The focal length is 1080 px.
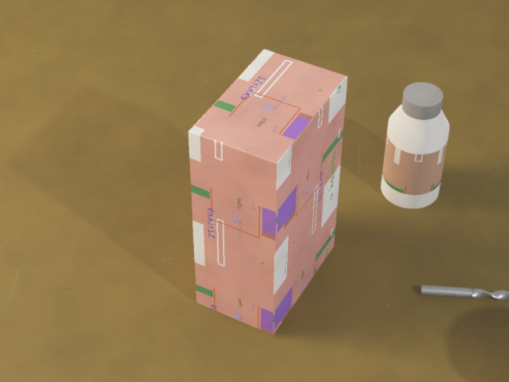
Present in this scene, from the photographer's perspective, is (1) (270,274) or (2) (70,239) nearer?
(1) (270,274)

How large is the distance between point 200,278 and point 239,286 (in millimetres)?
34

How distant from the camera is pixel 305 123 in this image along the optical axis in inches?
26.97

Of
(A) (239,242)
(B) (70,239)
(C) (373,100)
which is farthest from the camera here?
(C) (373,100)

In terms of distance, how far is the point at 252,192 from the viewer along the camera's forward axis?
0.686 metres

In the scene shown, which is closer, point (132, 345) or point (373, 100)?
point (132, 345)

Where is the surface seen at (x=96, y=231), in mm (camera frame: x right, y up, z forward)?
(-124, -32, 846)

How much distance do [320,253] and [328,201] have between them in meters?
0.049

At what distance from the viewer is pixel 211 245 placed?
0.741 metres

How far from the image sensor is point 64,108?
0.958 m

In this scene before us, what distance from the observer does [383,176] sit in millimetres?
869

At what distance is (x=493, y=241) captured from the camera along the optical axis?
0.841m

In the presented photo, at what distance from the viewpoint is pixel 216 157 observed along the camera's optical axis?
682 mm

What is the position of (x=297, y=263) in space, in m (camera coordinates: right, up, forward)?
(0.031, -0.052, 0.766)

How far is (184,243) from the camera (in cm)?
83.8

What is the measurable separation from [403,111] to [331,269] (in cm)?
13.2

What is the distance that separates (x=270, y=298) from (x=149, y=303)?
101 mm

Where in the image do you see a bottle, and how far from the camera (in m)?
[415,148], 0.823 m
